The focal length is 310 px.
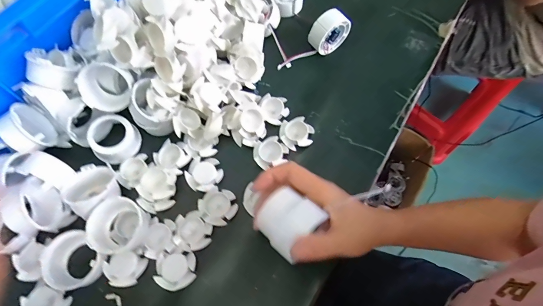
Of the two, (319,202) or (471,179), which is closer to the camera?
(319,202)

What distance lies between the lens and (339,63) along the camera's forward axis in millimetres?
482

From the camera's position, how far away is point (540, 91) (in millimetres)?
1125

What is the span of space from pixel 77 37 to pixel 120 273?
0.902 feet

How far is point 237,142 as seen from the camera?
37.7 centimetres

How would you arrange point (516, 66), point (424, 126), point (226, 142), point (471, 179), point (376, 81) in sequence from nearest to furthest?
point (226, 142) < point (376, 81) < point (516, 66) < point (424, 126) < point (471, 179)

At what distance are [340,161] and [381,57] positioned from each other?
0.17 meters

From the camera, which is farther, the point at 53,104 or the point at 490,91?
the point at 490,91

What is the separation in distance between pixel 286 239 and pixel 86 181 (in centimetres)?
22.9

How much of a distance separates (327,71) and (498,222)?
0.31m

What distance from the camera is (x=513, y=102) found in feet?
3.88

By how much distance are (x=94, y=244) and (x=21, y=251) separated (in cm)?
8.8

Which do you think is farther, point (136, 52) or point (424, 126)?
point (424, 126)

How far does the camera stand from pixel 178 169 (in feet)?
1.16

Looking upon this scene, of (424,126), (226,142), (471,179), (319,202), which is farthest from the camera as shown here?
(471,179)

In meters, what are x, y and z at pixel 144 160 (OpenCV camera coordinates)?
(-0.148, 0.008, 0.358)

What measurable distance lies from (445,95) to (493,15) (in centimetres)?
76.2

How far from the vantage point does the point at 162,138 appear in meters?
0.39

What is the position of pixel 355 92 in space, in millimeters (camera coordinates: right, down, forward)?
(140, -101, 515)

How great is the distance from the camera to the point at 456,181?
1440mm

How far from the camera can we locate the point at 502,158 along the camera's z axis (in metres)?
1.35

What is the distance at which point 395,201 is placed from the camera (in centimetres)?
93.8

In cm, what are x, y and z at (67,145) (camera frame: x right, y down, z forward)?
(-24.5, -0.9, 37.0)
